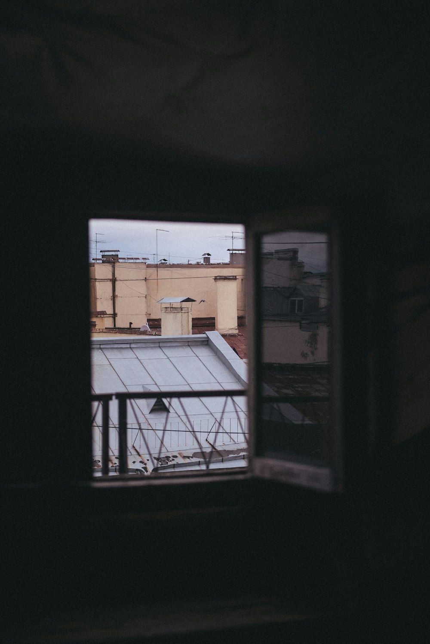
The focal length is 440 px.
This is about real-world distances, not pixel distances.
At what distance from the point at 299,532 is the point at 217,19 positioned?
2.72 metres

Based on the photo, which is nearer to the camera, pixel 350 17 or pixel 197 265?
pixel 350 17

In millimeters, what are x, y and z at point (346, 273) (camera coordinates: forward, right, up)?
(2312, 692, 255)

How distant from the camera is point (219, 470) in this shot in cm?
315

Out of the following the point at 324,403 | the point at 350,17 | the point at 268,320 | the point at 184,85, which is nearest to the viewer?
the point at 350,17

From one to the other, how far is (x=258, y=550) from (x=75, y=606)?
114 cm

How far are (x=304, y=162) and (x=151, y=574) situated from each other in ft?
8.92

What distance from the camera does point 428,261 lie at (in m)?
2.72

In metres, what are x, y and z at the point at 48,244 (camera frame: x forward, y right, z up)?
(2.59, -0.98, 0.46)

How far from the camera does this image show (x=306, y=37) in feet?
4.66

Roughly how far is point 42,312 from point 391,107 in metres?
2.11

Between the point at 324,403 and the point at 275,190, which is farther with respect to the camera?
the point at 324,403

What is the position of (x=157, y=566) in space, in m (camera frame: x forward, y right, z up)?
(2.76, -0.36, -1.54)

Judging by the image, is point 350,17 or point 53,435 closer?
point 350,17

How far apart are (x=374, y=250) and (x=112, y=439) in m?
3.79

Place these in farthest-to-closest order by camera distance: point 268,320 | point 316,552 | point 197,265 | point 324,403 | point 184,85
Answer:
point 197,265
point 268,320
point 324,403
point 316,552
point 184,85

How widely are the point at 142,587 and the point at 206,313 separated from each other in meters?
14.8

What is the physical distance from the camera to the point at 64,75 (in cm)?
170

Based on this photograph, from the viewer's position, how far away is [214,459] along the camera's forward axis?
17.1 ft

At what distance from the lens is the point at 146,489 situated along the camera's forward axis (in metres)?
2.79

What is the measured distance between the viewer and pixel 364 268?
2.33m

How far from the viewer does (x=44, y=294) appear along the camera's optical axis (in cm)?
259

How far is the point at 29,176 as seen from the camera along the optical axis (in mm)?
2562
